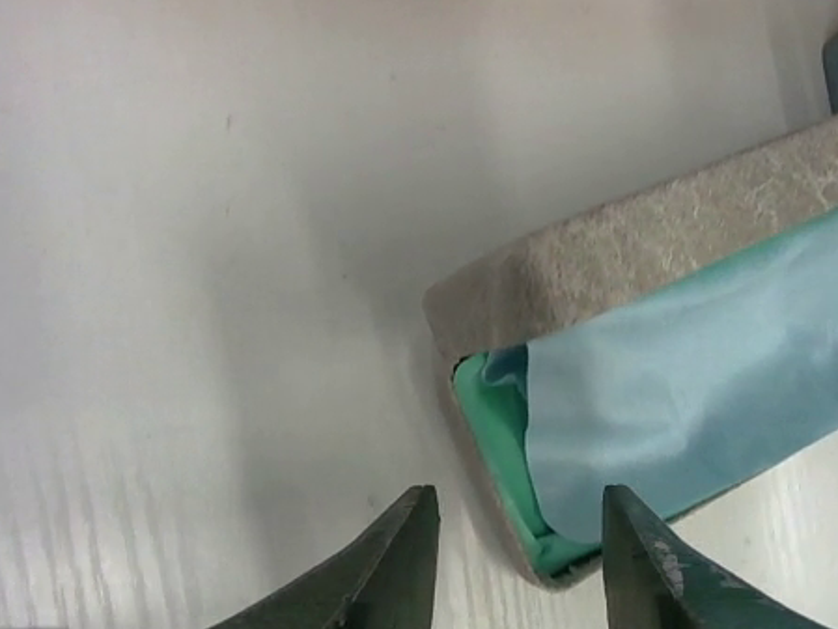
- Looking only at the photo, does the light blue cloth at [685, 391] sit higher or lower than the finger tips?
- higher
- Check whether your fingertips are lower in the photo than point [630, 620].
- no
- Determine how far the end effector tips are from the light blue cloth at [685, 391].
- about 91 millimeters
